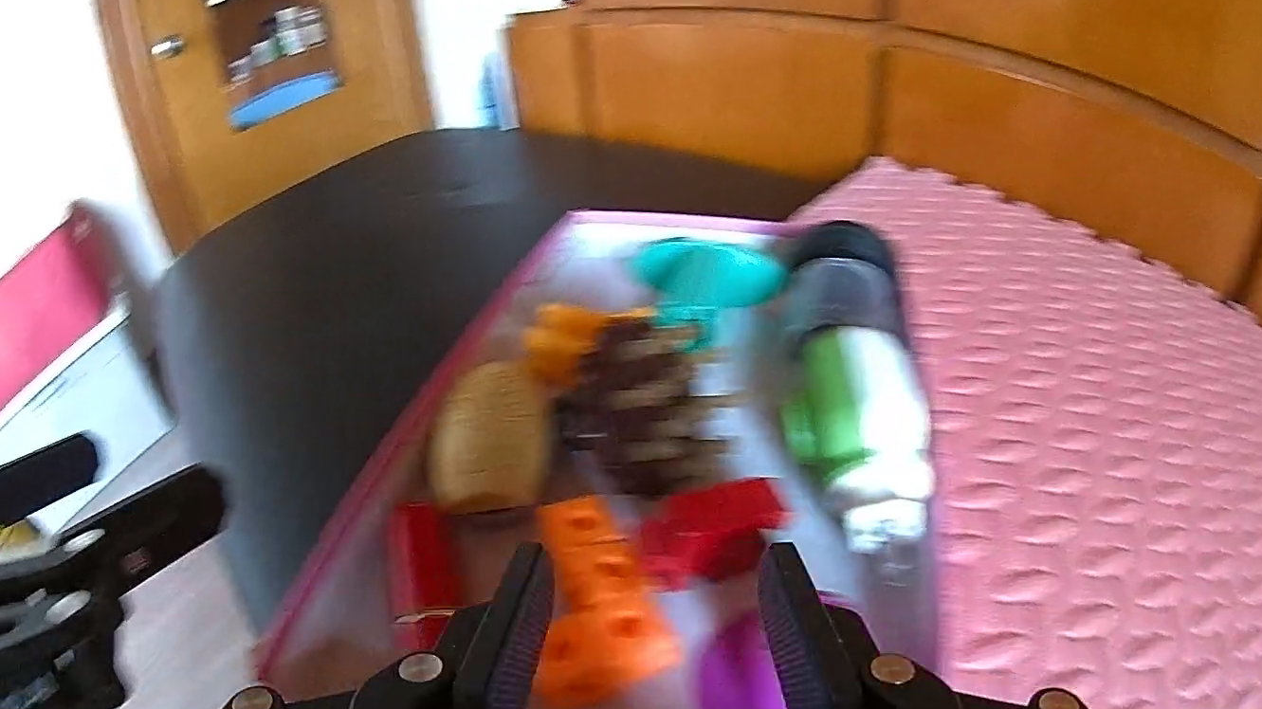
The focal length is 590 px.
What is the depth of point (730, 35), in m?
0.509
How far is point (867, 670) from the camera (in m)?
0.076
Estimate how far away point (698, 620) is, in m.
0.173
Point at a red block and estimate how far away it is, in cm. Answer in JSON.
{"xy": [706, 533], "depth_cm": 16.3}
